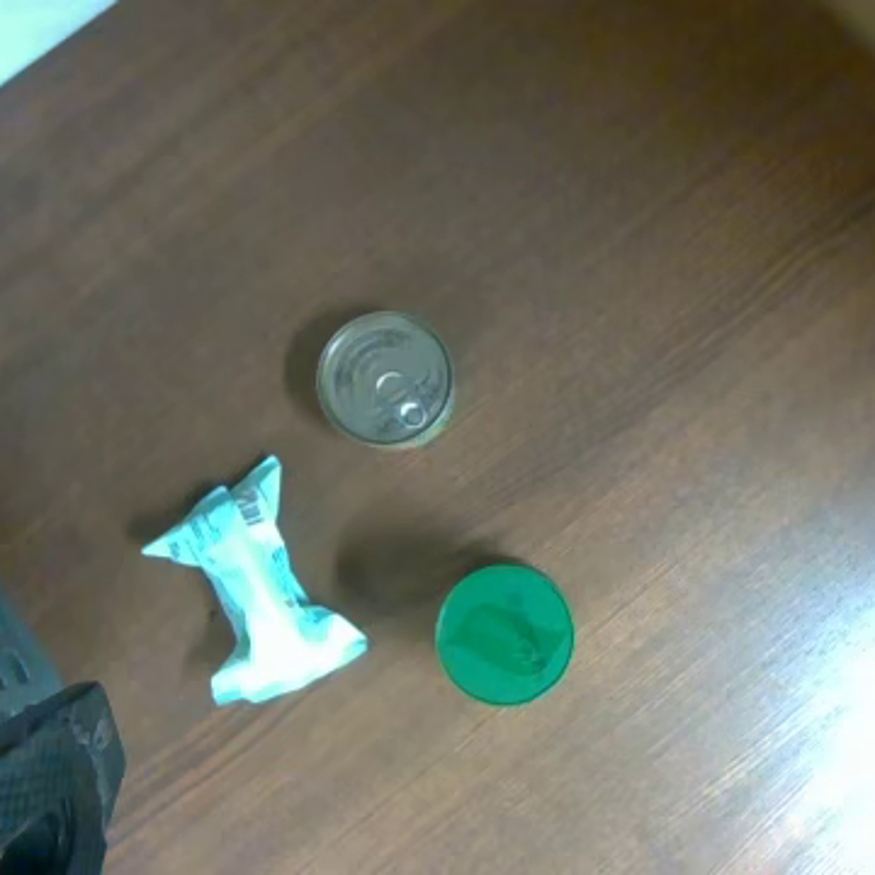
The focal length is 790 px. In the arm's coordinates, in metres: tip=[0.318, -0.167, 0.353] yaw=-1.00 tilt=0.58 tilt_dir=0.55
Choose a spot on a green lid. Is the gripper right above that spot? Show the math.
Green lid: pixel (509, 628)
Spot straight below the gripper: (518, 601)
Offset right in the image ≈ -0.004 m
Offset up in the image ≈ -0.012 m
Image right, in the arm's axes = (cos(yaw), sin(yaw)) = (cos(-1.00), sin(-1.00)) = (0.540, -0.841)
Image up, in the arm's axes = (-sin(yaw), cos(yaw)) = (0.841, 0.540)
Move = offset right × image right + offset up × image up = -0.004 × (0.540, -0.841) + (-0.012) × (0.841, 0.540) = (-0.012, -0.003) m
New position = tip + move = (0.318, -0.167) + (-0.012, -0.003) = (0.306, -0.170) m
Length of the move = √((-0.012)² + (-0.003)²) = 0.012 m
Lined up (within 0.02 m)? 0.012 < 0.02, so yes
